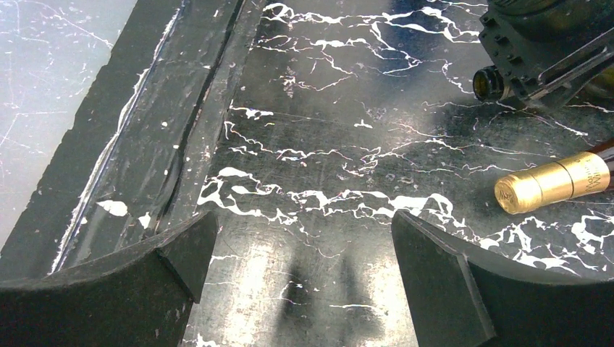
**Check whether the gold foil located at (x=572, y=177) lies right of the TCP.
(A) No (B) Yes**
B

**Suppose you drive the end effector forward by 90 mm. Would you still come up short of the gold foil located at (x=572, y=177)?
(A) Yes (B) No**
B

